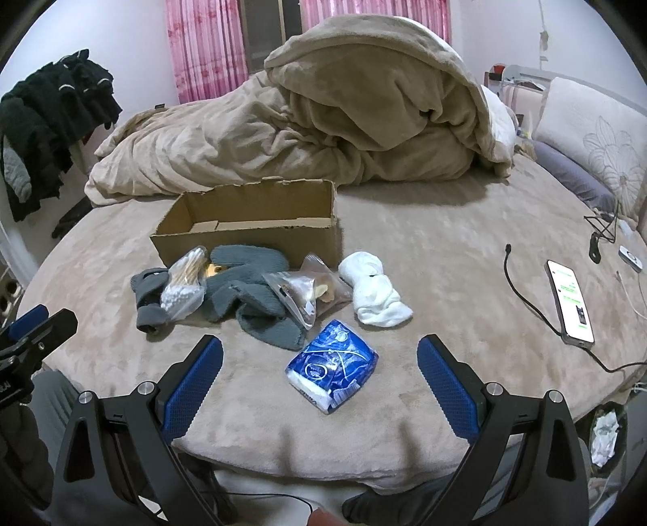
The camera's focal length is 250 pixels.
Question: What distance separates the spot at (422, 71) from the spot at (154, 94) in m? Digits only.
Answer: 2.900

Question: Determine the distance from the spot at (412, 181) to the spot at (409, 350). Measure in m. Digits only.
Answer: 0.409

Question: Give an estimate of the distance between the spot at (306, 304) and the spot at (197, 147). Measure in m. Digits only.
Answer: 0.451

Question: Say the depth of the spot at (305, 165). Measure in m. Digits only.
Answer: 0.459

